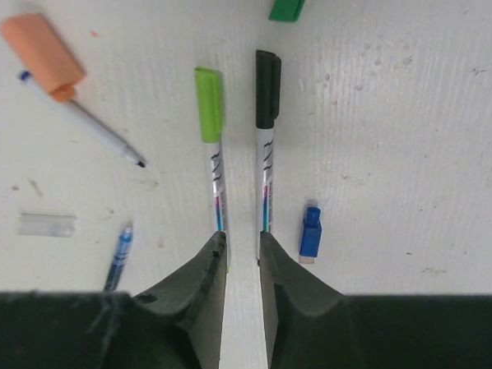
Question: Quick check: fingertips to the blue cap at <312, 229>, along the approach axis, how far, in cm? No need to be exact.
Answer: 4 cm from the fingertips.

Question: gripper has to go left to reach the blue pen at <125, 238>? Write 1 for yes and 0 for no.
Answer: 1

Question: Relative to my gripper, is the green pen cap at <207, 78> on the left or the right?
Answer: Left for the green pen cap at <207, 78>.

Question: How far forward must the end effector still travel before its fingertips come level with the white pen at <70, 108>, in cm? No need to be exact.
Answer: Around 8 cm to go.

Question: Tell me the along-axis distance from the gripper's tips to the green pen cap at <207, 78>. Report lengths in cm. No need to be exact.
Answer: Roughly 8 cm ahead of the tips.

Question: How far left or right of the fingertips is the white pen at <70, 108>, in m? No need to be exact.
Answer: Roughly 0.11 m to the left.

